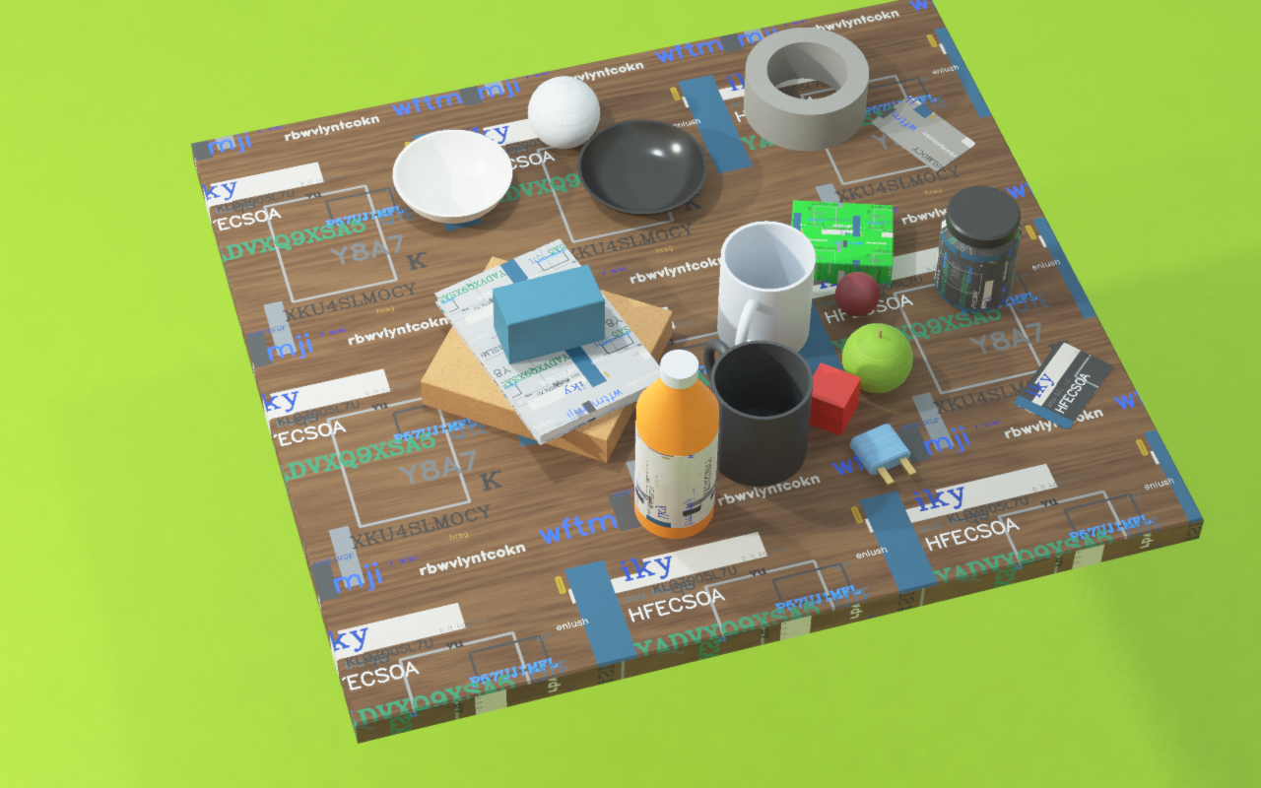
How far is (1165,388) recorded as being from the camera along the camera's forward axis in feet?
11.391

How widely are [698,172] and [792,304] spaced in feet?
0.731

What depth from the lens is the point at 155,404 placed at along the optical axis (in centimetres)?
344.1

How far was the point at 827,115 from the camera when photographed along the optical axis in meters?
2.717

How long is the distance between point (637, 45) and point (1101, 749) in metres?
1.179

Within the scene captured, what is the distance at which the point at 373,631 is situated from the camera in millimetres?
2402

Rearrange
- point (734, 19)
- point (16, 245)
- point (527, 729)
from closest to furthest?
point (527, 729), point (16, 245), point (734, 19)

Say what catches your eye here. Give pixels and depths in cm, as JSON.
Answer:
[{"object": "card", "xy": [923, 133], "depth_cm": 276.4}, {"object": "charger", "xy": [882, 452], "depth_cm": 250.6}]

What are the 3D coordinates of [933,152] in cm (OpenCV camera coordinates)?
(28.3, -22.6, 274.9)

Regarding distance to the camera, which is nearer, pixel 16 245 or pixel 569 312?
pixel 569 312

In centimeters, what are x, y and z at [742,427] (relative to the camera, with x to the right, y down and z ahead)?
(9.3, 2.8, 244.4)

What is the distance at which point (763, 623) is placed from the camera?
7.911 ft

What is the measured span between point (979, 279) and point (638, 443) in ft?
1.246

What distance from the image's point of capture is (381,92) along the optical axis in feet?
12.364

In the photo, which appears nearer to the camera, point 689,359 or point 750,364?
point 689,359

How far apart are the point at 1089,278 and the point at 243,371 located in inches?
40.38

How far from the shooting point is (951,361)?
8.498 feet

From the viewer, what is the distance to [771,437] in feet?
8.037
